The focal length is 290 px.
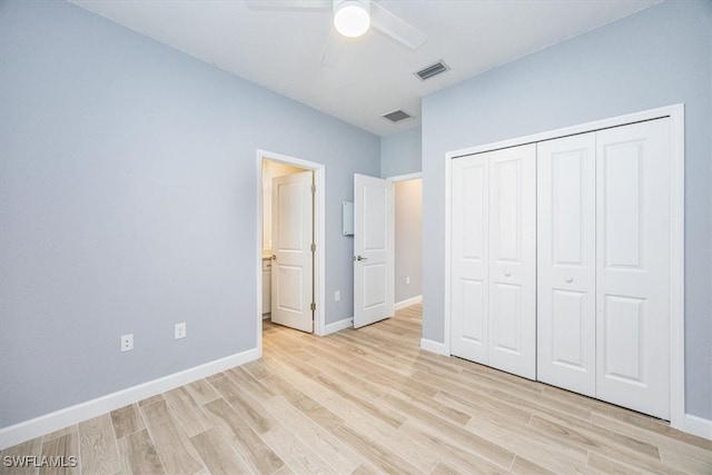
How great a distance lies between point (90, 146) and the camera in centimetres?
197

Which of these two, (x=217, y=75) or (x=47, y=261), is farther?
(x=217, y=75)

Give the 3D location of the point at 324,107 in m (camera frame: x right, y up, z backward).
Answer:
(-0.38, 1.57, -3.45)

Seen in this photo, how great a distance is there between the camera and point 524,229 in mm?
2486

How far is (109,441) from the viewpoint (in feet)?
5.66

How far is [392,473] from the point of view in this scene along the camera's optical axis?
58.2 inches

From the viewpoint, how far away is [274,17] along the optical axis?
2.02 metres

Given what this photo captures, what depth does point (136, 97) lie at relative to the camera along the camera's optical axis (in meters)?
2.16

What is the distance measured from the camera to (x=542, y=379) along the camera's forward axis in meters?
2.38

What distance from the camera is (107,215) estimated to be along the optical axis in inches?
80.1

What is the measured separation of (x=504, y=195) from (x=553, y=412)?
1715 mm

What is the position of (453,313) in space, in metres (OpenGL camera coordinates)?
(0.99, -0.77, -2.90)

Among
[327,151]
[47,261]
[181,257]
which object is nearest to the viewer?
[47,261]

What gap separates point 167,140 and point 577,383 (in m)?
3.78

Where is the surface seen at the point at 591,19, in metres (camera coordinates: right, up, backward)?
(1.70, 1.57, -2.05)

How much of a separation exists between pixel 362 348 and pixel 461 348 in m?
1.03

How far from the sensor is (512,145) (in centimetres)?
253

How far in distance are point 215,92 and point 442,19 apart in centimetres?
200

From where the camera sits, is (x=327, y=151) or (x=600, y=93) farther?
(x=327, y=151)

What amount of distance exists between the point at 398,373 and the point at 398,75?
9.17 feet

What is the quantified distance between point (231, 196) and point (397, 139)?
8.45 feet

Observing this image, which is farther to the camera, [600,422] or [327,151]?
[327,151]

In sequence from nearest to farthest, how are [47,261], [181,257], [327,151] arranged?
[47,261]
[181,257]
[327,151]
